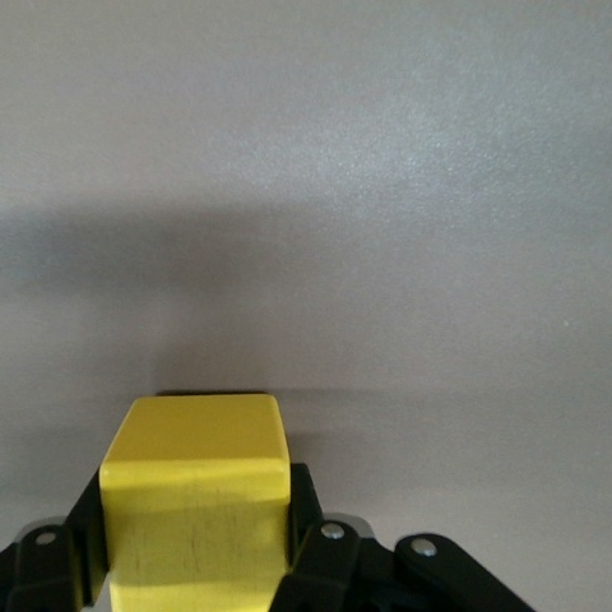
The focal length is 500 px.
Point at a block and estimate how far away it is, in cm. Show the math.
Pixel: (194, 472)
Edge pixels: (102, 502), (288, 502)
Apparent size = 288 - 102 = 186 px
Actual size ≈ 4.8 cm
Distance from the camera = focal length · actual size / apparent size = 500 · 4.8 / 186 = 12.9 cm
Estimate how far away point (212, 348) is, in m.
0.177
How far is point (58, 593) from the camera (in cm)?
8.8
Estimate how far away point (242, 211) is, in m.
0.166
